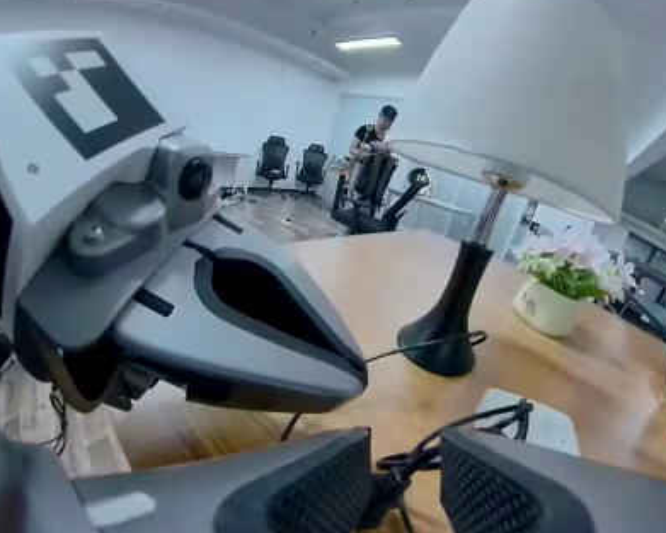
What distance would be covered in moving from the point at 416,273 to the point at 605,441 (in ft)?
1.373

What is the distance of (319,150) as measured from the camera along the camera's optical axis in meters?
5.258

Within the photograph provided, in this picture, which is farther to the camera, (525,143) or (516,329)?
(516,329)

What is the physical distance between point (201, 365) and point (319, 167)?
5.541 m

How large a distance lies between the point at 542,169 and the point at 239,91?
215.17 inches

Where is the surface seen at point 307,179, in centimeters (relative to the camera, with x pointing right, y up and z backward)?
(-54.3, 173.0, -524.0)

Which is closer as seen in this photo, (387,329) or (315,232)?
(387,329)

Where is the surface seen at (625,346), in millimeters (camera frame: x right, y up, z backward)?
(651, -165, -323)

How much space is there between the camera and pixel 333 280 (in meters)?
0.411

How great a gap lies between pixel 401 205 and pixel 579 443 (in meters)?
2.311

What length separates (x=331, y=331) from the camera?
121 millimetres

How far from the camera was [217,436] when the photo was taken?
0.517ft

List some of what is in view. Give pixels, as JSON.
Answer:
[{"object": "freed plug", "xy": [378, 491]}]

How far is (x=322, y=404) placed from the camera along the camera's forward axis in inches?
3.95

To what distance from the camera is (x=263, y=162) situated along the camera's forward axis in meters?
4.817

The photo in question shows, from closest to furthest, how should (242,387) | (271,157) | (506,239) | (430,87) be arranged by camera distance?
(242,387) < (430,87) < (506,239) < (271,157)

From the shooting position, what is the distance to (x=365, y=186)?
255.1cm

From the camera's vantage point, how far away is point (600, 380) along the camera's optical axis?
22.5 cm
